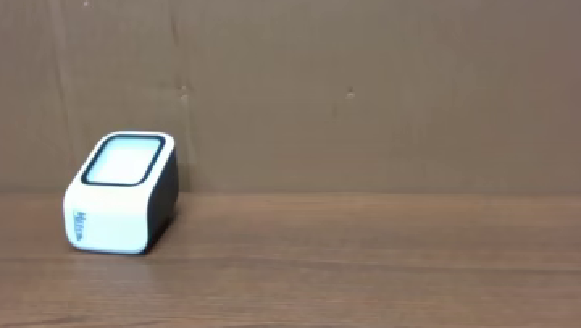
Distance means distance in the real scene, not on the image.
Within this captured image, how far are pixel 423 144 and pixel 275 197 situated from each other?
0.182m

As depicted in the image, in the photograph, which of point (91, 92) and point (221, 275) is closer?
point (221, 275)

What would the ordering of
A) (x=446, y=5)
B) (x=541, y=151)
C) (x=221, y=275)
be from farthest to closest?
(x=541, y=151) > (x=446, y=5) > (x=221, y=275)

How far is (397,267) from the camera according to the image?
1.549 feet

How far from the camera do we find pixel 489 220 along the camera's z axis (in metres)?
0.556

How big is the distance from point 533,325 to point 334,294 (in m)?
0.152

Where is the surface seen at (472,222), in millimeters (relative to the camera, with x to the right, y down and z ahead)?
(190, 62, 553)

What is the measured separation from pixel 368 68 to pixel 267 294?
28.1 cm

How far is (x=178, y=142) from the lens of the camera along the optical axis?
2.070ft

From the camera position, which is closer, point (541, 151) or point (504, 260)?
point (504, 260)

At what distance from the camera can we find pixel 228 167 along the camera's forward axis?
2.092 feet

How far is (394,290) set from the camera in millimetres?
438

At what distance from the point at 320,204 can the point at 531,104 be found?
0.255 meters

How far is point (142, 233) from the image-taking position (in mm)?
491

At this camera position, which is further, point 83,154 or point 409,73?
point 83,154

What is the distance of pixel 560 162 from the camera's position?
607mm

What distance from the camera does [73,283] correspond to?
1.493ft

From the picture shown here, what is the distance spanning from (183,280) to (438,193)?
0.327 m

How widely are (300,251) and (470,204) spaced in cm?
21.4

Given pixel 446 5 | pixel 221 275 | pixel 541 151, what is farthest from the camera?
pixel 541 151

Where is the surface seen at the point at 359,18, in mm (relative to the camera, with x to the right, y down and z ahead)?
(72, -151, 568)

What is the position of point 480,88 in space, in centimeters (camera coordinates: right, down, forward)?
(20.5, -8.1, 58.4)

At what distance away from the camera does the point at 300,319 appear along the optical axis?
40.2cm
